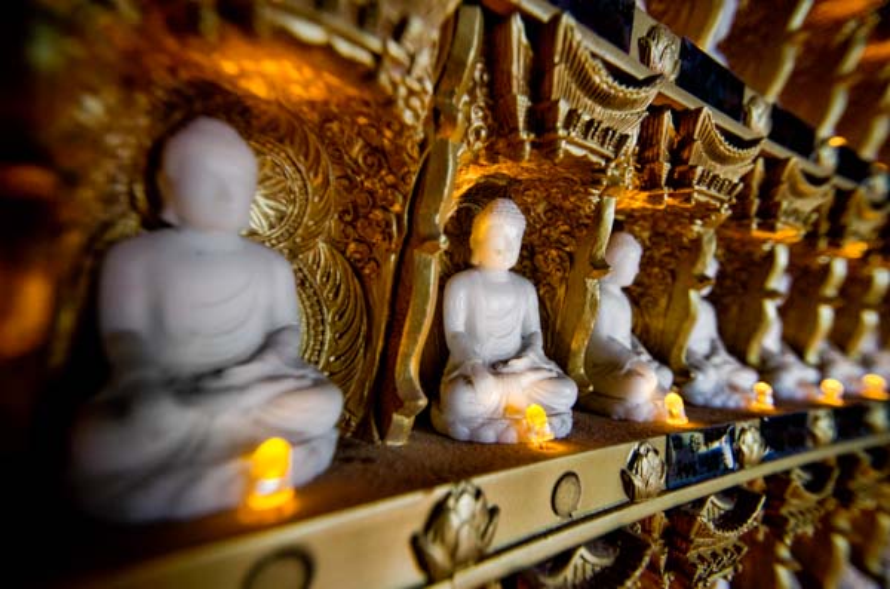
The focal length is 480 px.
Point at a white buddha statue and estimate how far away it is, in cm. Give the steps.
Location: (199, 352)
Opposite edges: (178, 518), (220, 120)
Size in pixels = √((220 − 178)² + (518 − 120)²) = 400 px
Actual size ≈ 15.7 cm
Depth = focal length × actual size ÷ size in pixels = 480 × 15.7 ÷ 400 = 18.8 cm
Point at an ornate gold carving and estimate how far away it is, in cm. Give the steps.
Location: (419, 291)
Opposite edges: (395, 442), (442, 140)
Size in pixels = √((442 − 395)² + (442 − 140)²) = 306 px
Actual size ≈ 14.9 cm
Depth = focal length × actual size ÷ size in pixels = 480 × 14.9 ÷ 306 = 23.4 cm
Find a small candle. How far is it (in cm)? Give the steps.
Location: (270, 475)
Opposite edges: (264, 509), (276, 438)
Size in pixels = √((276 − 264)² + (509 − 438)²) = 72 px
Actual size ≈ 2.6 cm
Depth = focal length × actual size ÷ size in pixels = 480 × 2.6 ÷ 72 = 17.3 cm
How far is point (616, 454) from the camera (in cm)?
24.9
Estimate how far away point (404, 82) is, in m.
0.187
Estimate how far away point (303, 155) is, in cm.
24.4
